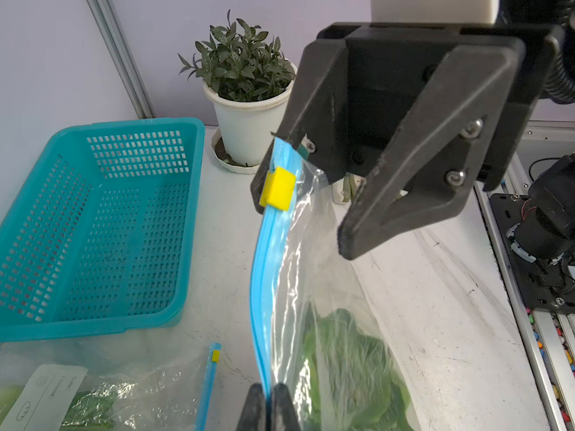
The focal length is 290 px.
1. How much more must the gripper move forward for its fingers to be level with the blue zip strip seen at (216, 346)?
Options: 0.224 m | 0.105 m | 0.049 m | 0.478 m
0.224 m
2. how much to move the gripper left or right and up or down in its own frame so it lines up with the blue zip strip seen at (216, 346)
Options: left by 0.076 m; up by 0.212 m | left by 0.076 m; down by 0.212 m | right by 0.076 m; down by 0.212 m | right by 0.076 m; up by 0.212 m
left by 0.076 m; down by 0.212 m
